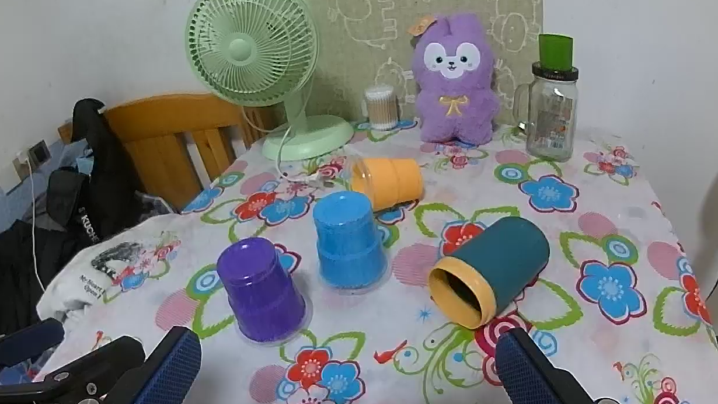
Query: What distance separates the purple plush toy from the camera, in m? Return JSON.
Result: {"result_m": 0.514}
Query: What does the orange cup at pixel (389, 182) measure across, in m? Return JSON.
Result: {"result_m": 0.062}
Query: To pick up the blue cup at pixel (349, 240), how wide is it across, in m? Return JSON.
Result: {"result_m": 0.063}
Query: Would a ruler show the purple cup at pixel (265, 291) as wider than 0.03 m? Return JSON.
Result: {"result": true}
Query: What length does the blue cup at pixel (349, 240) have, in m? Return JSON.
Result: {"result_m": 0.094}
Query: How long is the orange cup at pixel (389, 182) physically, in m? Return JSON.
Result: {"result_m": 0.097}
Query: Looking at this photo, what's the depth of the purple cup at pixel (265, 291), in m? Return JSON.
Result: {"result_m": 0.285}
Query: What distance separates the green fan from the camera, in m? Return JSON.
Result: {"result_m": 0.467}
